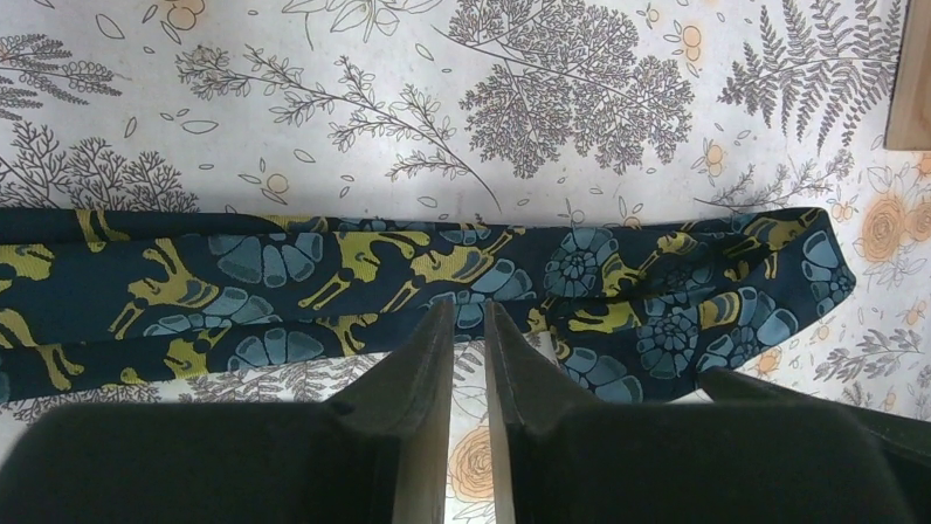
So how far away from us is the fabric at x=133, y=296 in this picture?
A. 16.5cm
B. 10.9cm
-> A. 16.5cm
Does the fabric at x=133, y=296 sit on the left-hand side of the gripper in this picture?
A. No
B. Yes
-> B. Yes
